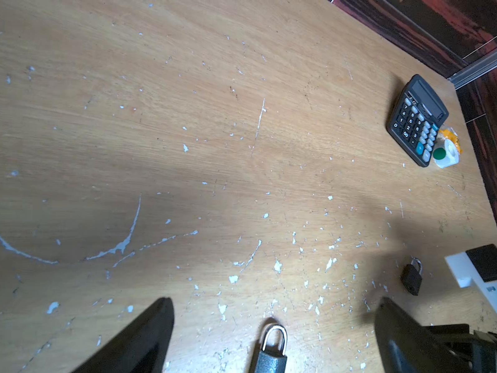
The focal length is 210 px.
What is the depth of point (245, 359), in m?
0.19
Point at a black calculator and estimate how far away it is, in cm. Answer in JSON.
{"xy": [419, 116], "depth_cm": 42.4}
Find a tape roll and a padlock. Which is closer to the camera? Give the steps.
Tape roll: pixel (446, 155), depth ≈ 44.0 cm
Padlock: pixel (410, 277), depth ≈ 31.2 cm
Depths: 31.2 < 44.0
Closer: padlock
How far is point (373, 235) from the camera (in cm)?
31.1
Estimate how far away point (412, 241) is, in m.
0.35
